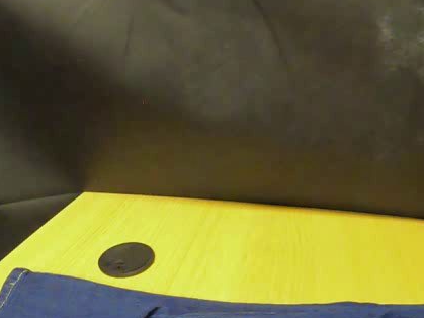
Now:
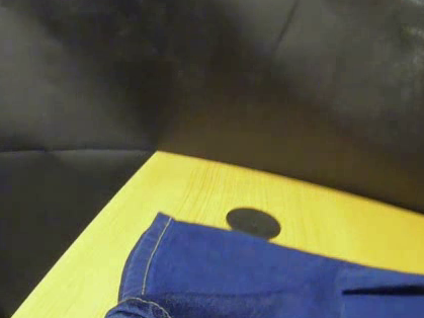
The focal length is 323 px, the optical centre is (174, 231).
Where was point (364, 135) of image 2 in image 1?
[263, 136]
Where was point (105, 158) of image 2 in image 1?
[40, 206]
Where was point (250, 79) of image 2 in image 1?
[121, 109]
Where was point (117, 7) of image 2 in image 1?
[2, 74]
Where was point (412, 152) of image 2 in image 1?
[335, 142]
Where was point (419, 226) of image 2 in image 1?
[372, 233]
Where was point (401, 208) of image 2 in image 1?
[352, 213]
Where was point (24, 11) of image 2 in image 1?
out of view
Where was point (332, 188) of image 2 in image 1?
[256, 205]
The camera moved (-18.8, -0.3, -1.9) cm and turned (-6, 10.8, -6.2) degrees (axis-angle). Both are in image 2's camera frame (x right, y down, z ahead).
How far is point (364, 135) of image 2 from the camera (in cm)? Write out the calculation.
In image 1: (263, 136)
Lens distortion: too large to triangulate
Depth ≈ 33.3 cm
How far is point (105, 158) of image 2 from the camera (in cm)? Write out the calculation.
In image 1: (40, 206)
Lens distortion: too large to triangulate
Depth ≈ 41.9 cm
